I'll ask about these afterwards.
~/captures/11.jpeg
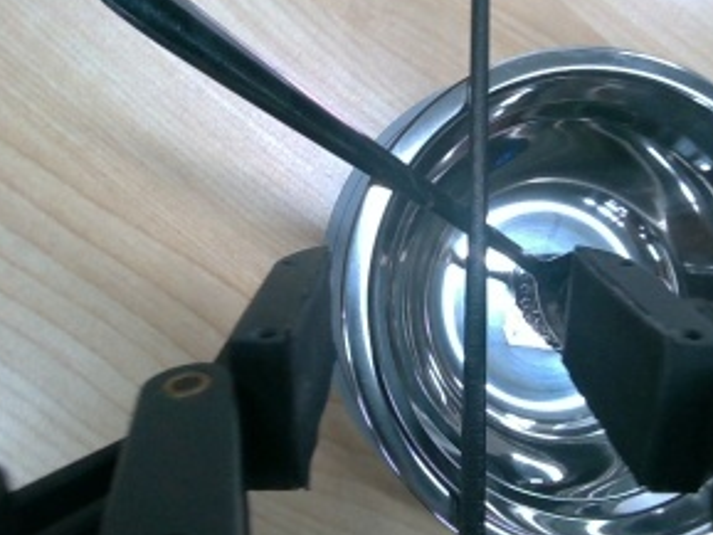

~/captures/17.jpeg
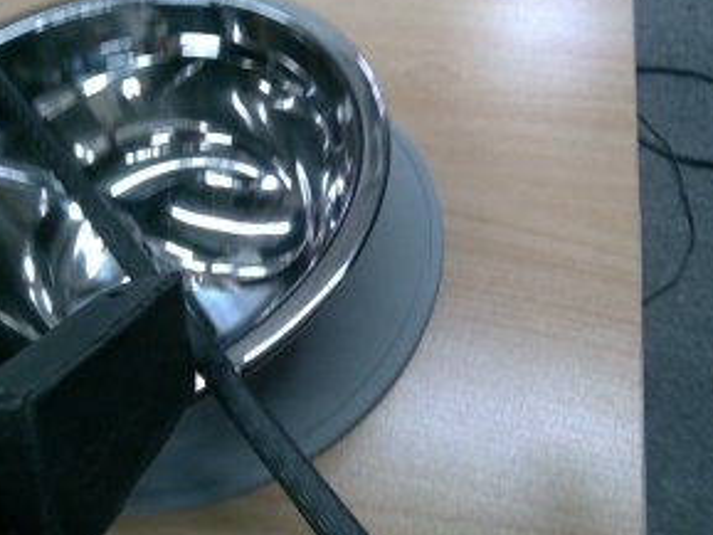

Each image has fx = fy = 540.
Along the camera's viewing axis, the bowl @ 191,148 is 183 mm out.
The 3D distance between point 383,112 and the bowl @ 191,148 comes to 80 mm.
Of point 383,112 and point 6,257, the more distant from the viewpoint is point 6,257.
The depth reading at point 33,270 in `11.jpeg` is 180 mm.
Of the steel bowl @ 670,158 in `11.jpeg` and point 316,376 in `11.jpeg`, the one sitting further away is the steel bowl @ 670,158 in `11.jpeg`.
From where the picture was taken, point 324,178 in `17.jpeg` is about 152 mm away.
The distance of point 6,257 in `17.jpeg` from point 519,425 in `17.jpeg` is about 151 mm.
